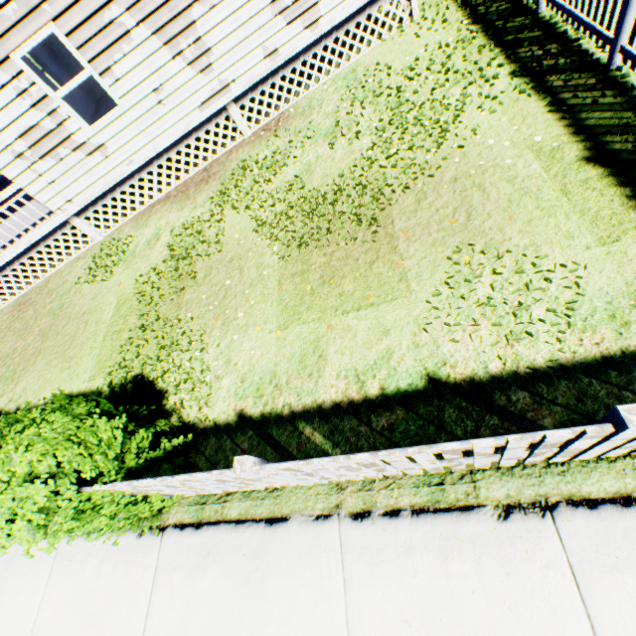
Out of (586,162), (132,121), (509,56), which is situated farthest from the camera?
(132,121)

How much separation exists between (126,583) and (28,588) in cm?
171

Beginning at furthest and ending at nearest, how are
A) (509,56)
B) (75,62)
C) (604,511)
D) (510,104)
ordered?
(75,62) > (509,56) > (510,104) > (604,511)

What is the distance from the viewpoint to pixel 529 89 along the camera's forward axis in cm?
506

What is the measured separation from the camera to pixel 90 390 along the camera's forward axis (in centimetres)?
578

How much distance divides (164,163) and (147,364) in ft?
18.2

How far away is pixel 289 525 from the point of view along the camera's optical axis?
128 inches

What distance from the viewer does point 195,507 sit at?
3742mm

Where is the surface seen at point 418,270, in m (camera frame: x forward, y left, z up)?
(4.23, -1.34, 0.63)

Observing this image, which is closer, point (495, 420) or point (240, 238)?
point (495, 420)

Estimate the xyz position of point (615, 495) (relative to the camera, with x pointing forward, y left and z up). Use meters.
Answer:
(2.43, -2.27, -1.35)

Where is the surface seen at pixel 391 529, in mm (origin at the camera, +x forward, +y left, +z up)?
(2889, -663, -1918)

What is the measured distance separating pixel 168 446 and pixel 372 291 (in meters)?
3.14

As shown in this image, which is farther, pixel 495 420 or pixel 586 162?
pixel 586 162

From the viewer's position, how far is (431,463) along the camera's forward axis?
2477mm

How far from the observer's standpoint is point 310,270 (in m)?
5.04

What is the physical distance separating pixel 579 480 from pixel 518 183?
3619 mm

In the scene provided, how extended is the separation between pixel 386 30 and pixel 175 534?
36.0ft

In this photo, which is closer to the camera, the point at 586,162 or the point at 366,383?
the point at 366,383

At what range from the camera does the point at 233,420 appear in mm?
4246

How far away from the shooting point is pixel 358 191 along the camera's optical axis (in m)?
5.46

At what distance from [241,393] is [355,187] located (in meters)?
3.86

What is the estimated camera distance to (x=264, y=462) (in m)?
2.67
